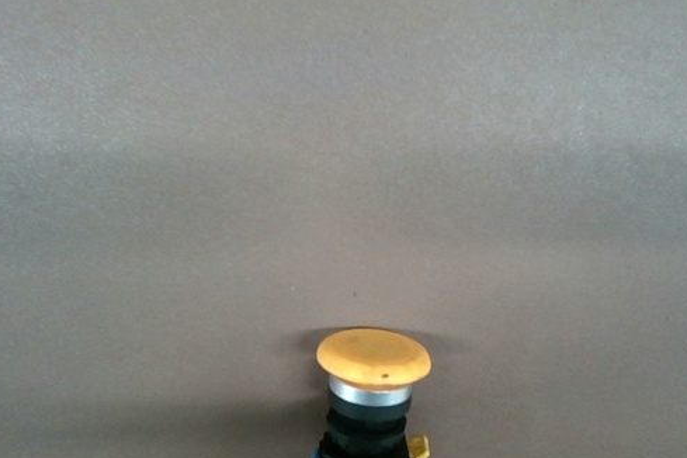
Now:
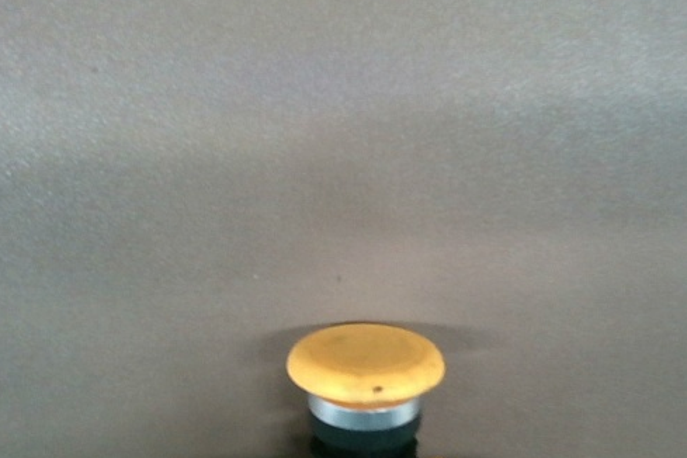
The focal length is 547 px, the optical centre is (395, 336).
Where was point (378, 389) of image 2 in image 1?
[385, 376]
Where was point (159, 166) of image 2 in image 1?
[229, 200]
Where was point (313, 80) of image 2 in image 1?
[351, 147]
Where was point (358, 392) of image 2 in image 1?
[371, 377]
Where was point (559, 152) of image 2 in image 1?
[526, 212]
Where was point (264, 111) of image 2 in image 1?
[312, 166]
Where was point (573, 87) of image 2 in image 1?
[539, 167]
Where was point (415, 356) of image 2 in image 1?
[411, 354]
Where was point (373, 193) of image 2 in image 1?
[386, 231]
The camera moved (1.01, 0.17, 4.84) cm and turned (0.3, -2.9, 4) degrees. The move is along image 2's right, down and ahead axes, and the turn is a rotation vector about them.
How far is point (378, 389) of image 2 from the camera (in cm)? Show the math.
Same point in image 1: (385, 376)
Lens distortion: small
With the camera's turn undone = (385, 376) rotated by (-0.3, 2.9, -4) degrees = (416, 379)
Parallax in x = 416 - 378 = 38 px
Pixels from centre = 416 - 395 = 21 px
Depth = (focal length × move right - pixels from centre × move ahead) / parallax = (547 × 1.01 - 21 × 4.84) / 38 = (552.47 - 101.64) / 38 = 450.83 / 38 = 11.9 cm
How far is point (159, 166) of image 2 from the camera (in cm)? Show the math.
Same point in image 1: (229, 200)
Lens distortion: small
With the camera's turn undone = (229, 200) rotated by (-0.3, 2.9, -4) degrees = (250, 216)
Parallax in x = 250 - 159 = 91 px
Pixels from centre = 250 - 395 = -145 px
Depth = (focal length × move right - pixels from centre × move ahead) / parallax = (547 × 1.01 - (-145) × 4.84) / 91 = (552.47 - (-701.8)) / 91 = 1254.27 / 91 = 13.8 cm
